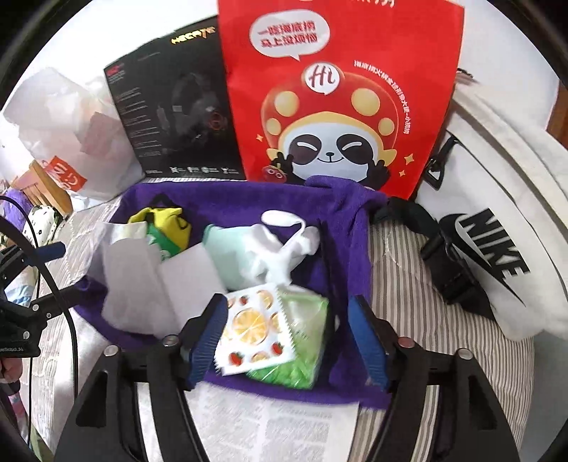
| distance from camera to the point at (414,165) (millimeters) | 205 |
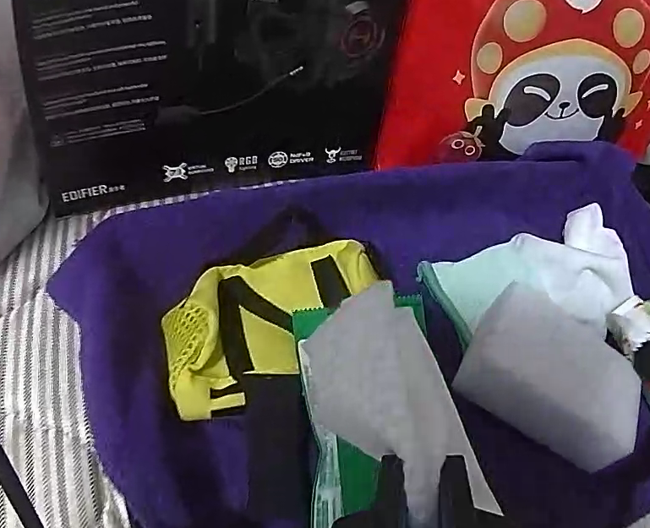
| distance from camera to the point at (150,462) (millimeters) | 162 |
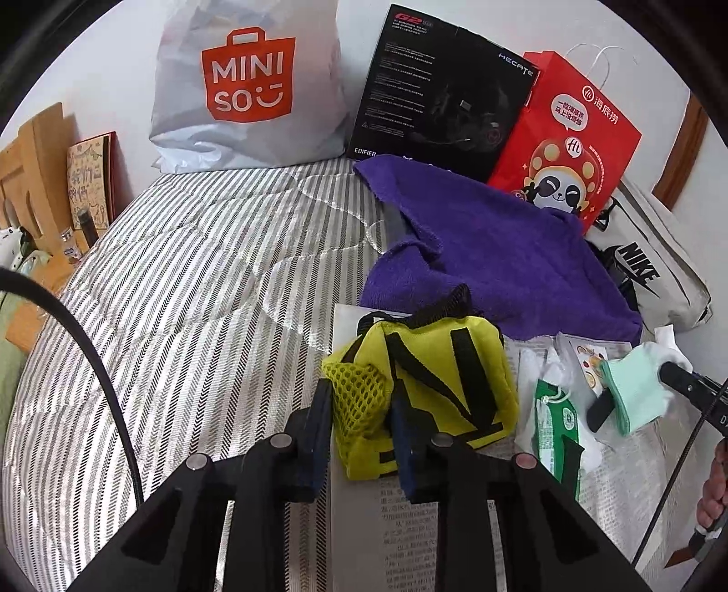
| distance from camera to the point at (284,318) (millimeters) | 161 |
